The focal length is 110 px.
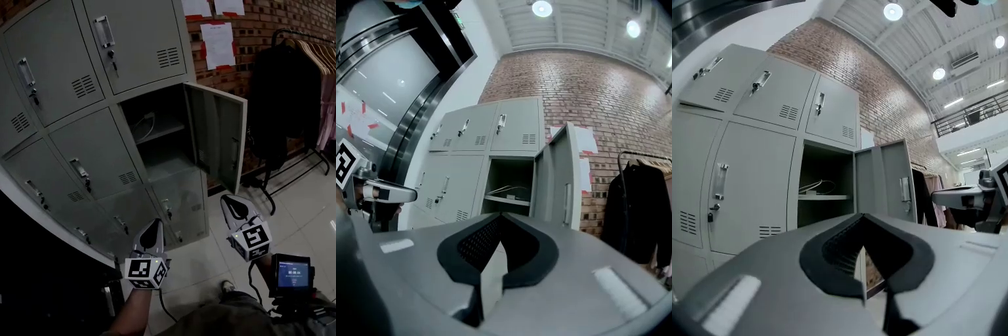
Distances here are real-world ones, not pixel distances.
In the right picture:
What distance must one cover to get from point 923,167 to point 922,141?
1350mm

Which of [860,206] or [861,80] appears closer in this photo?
[860,206]

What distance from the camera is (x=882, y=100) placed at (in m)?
1.643

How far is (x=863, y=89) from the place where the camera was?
1.440 m

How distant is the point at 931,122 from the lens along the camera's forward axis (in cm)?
353.6

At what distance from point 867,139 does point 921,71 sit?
521.2 cm

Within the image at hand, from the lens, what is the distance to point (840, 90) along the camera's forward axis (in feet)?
1.925

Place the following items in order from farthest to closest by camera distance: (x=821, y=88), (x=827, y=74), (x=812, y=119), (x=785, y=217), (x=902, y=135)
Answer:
(x=902, y=135), (x=827, y=74), (x=821, y=88), (x=812, y=119), (x=785, y=217)

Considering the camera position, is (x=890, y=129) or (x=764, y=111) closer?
(x=764, y=111)

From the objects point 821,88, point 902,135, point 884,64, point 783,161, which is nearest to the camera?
point 783,161

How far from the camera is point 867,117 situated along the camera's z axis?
51.81 inches

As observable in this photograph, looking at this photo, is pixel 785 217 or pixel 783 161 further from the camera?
pixel 783 161

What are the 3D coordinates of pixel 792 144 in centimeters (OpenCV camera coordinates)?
(-18.2, -8.5, 40.1)

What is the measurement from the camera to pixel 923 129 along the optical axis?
258.2 centimetres

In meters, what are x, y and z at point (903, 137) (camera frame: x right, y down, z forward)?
(1.141, -0.553, 1.730)

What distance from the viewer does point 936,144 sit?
10.467 feet

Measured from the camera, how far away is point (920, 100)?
3.601m

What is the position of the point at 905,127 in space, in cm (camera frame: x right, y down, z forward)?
(129.7, -82.5, 187.8)

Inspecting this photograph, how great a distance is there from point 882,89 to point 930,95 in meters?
4.644

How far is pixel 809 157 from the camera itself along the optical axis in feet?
1.893

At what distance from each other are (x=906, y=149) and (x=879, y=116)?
1353 mm

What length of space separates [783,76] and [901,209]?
787 millimetres

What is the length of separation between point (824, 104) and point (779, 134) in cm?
27.7
